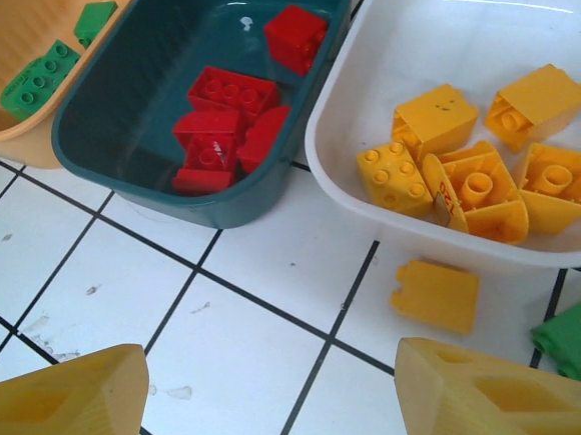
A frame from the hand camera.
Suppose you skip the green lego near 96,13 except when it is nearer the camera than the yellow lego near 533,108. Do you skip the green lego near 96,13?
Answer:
yes
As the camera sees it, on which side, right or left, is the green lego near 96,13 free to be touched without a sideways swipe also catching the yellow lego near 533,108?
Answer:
left
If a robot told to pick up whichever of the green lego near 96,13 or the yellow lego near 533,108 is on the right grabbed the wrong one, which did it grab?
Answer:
the green lego
